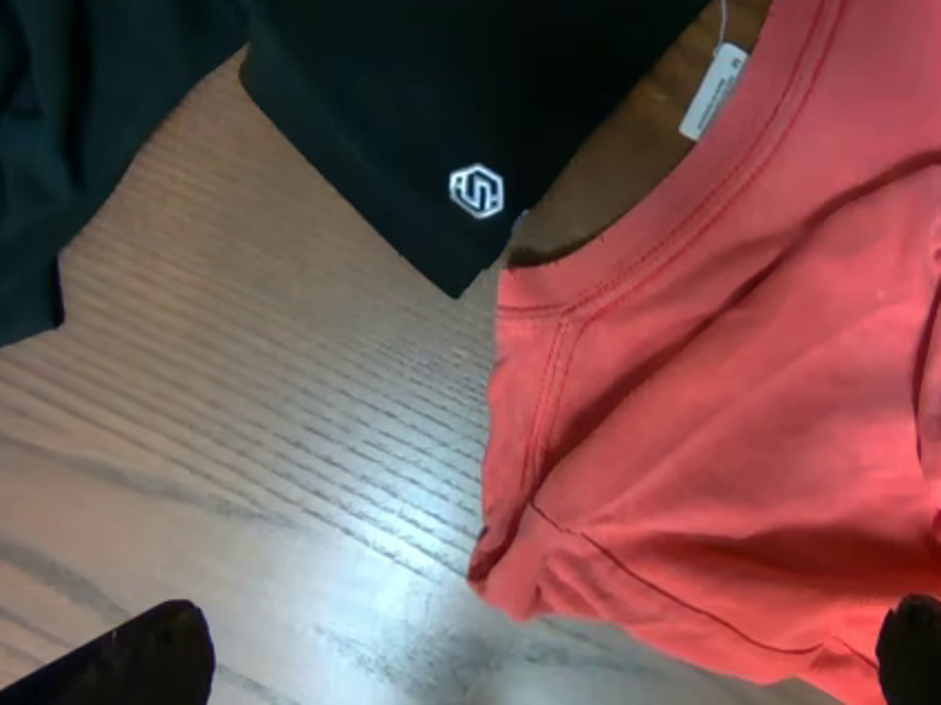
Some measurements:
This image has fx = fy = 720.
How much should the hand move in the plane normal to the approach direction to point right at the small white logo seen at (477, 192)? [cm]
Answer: left 2.3; up 2.5
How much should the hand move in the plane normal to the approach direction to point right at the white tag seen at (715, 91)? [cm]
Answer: right 5.6; up 5.5
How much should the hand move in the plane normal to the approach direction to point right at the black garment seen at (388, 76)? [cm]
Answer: left 5.0; up 6.0
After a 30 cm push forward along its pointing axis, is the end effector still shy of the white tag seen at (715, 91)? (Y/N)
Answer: N
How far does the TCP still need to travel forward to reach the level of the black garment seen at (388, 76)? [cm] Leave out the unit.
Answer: 17.6
